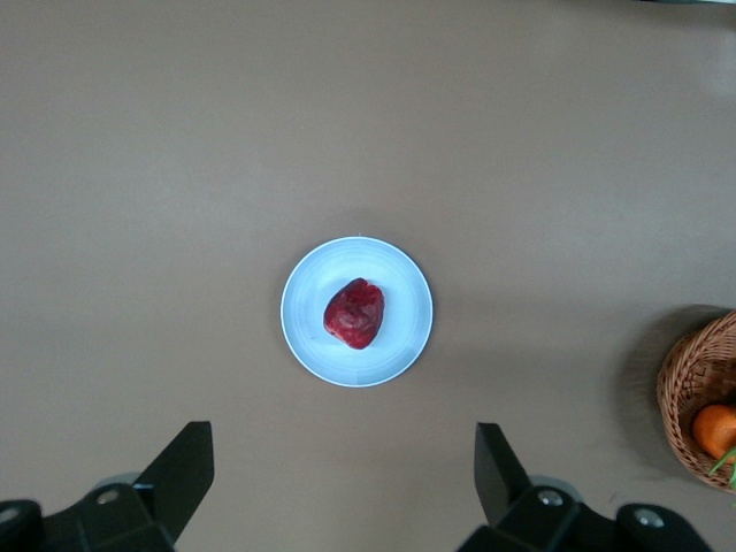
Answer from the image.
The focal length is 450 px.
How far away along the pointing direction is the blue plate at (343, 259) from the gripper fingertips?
Roughly 43.8 centimeters.

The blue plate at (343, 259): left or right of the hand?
Hmm, left.

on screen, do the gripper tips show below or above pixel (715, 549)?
The gripper tips appear above pixel (715, 549) in the picture.

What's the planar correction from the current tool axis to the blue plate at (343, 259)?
Shift 2.8 centimeters to the left and 5.3 centimeters up.

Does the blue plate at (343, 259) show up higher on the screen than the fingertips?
Yes.

